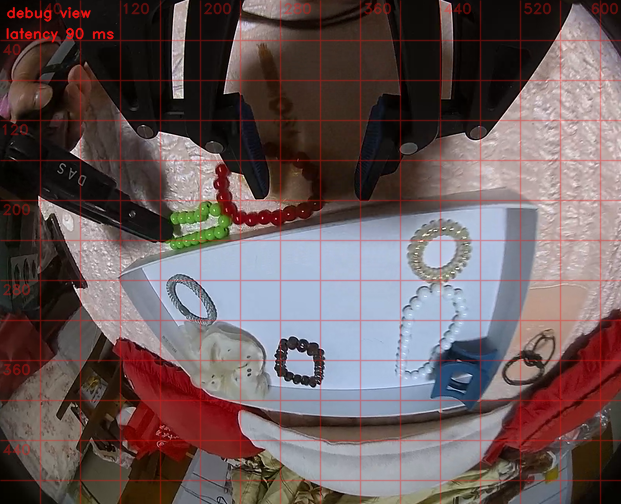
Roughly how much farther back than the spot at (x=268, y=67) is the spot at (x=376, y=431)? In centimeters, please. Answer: The front-to-back separation from the spot at (x=268, y=67) back to the spot at (x=376, y=431) is 15.4 cm.
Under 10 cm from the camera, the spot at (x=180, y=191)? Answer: no
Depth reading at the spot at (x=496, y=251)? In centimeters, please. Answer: Along the camera's viewing axis, the spot at (x=496, y=251) is 12.7 cm out.
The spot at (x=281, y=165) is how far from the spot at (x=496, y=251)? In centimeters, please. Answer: distance from the spot at (x=496, y=251) to the spot at (x=281, y=165) is roughly 15.2 cm
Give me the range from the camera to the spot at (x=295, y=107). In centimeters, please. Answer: Along the camera's viewing axis, the spot at (x=295, y=107) is 11.6 cm out.
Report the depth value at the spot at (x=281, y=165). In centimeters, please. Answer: Along the camera's viewing axis, the spot at (x=281, y=165) is 13.5 cm out.
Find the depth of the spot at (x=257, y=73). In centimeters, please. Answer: The estimated depth of the spot at (x=257, y=73) from the camera is 10.9 cm.
